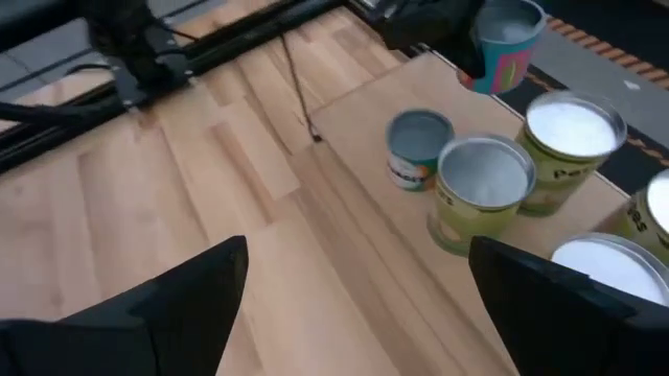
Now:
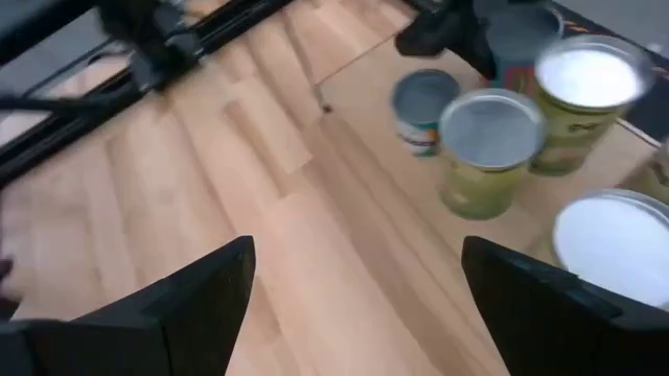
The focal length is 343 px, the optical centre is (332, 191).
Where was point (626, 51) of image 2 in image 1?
[601, 107]
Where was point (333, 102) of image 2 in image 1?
[325, 133]
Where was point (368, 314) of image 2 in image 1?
[353, 349]
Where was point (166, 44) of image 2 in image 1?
[157, 61]
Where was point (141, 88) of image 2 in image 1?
[125, 103]
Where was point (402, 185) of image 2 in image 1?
[392, 218]
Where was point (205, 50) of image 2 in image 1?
[194, 72]
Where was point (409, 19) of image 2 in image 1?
[399, 62]
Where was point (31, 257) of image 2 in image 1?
out of view
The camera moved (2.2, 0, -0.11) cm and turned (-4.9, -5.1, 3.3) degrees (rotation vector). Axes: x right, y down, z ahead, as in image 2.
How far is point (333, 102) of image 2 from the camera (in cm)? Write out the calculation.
Match in image 1: (325, 133)
Lens distortion: small
With the camera's turn undone = (325, 133) rotated by (4.9, 5.1, -3.3) degrees = (351, 102)
Parallax in x = 351 - 333 = 18 px
Pixels from centre = 351 - 332 = 19 px
Depth = (focal length × move right - pixels from centre × move ahead) / parallax = (343 × 2.2 - 19 × (-0.11)) / 18 = (754.6 - (-2.09)) / 18 = 756.69 / 18 = 42.0 cm
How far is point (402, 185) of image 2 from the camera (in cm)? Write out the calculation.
Match in image 1: (392, 218)
Lens distortion: small
With the camera's turn undone = (392, 218) rotated by (4.9, 5.1, -3.3) degrees = (424, 184)
Parallax in x = 424 - 402 = 22 px
Pixels from centre = 424 - 332 = 92 px
Depth = (focal length × move right - pixels from centre × move ahead) / parallax = (343 × 2.2 - 92 × (-0.11)) / 22 = (754.6 - (-10.12)) / 22 = 764.72 / 22 = 34.8 cm
